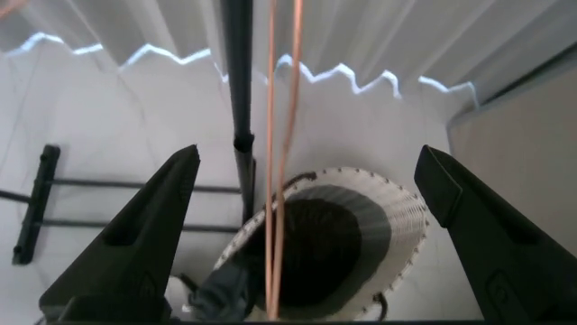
Report the point-to-point distance between the spot at pixel (315, 144) and the spot at pixel (494, 179).
a: 121.5 inches
b: 56.7 inches
c: 26.4 inches
-> c
How far off is the spot at pixel (362, 37) from whoever took this picture?
a: 40.7 inches
b: 86.8 inches
c: 19.1 inches
-> a
What's the camera-distance offset of the spot at pixel (315, 144) beyond the spot at pixel (159, 16)?
a: 8.5 inches
b: 15.2 inches
c: 4.7 inches
-> a
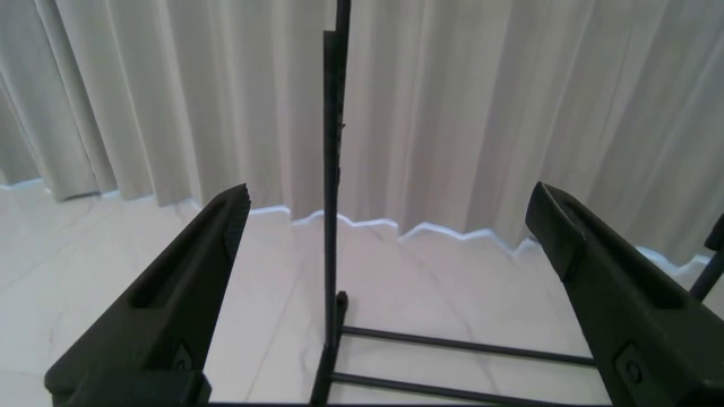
Report the point-to-point distance between the spot at pixel (472, 181) and the spot at pixel (315, 78).
a: 2.6 inches
b: 11.8 inches
c: 5.5 inches
d: 25.3 inches
-> d
How far off is the spot at pixel (312, 256) from whoever took this picture?
a: 100.8 inches
b: 204.8 inches
c: 49.6 inches
d: 24.4 inches
-> c
